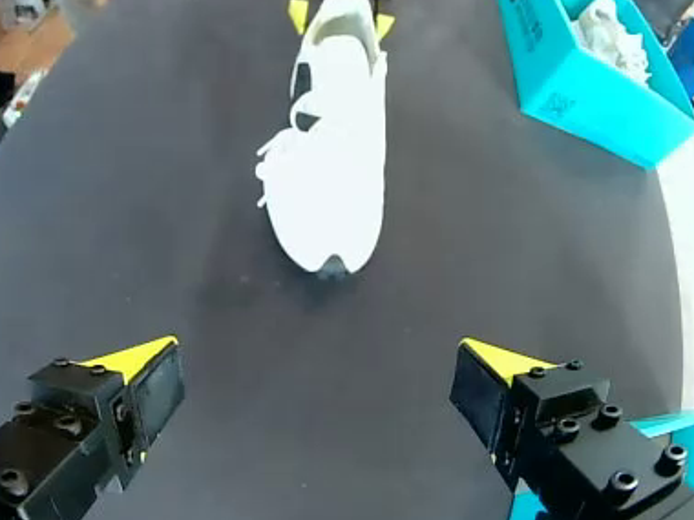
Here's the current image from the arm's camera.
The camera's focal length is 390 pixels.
Operator: Does point (550, 249) sit beyond the 98 centimeters mark from the camera? Return JSON.
Robot: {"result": false}
Operator: what depth is point (198, 31) at
In centimeters, please. Return JSON.
Robot: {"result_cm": 41.0}
Operator: What distance separates point (556, 150) from the camera? In centimeters, please. Return JSON.
Robot: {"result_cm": 46.6}
